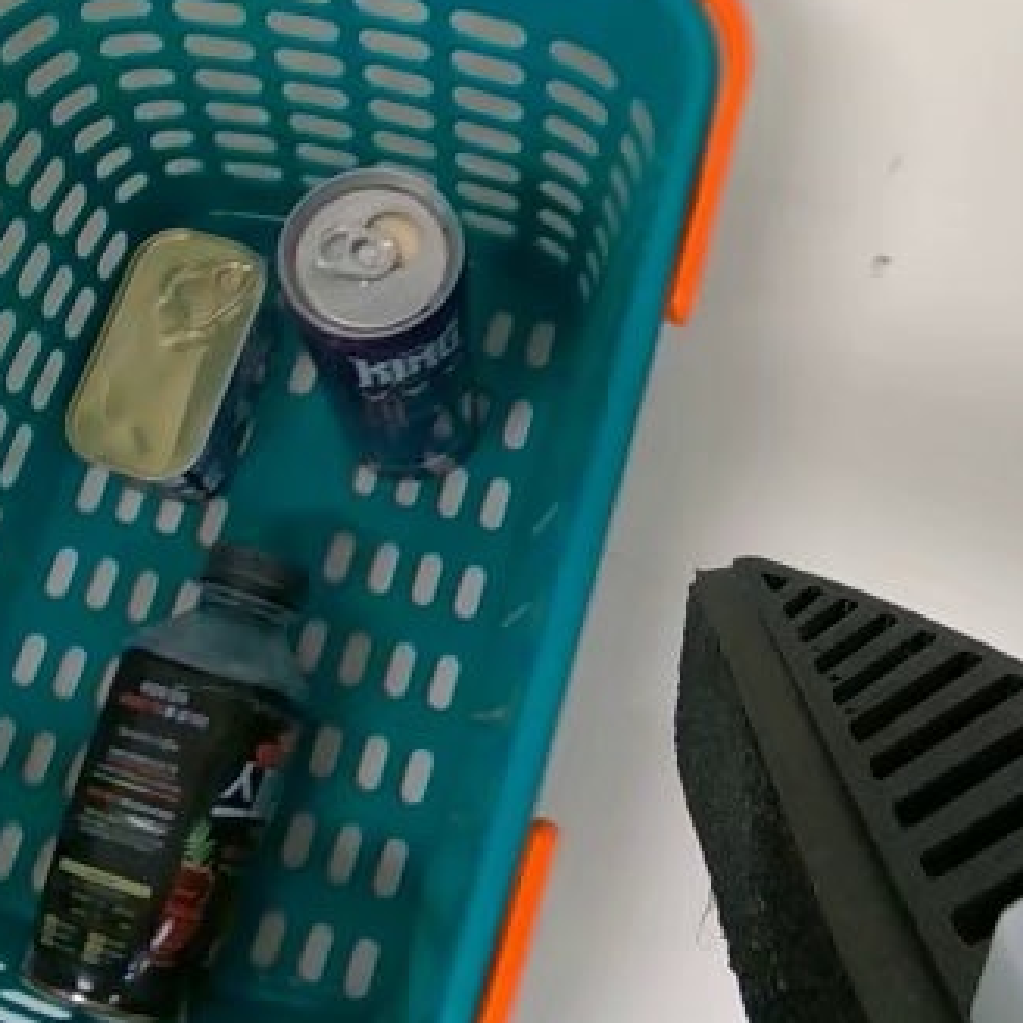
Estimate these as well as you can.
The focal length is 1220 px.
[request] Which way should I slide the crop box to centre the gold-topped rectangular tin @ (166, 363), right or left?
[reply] left
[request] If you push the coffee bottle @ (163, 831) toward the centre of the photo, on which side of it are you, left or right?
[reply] left
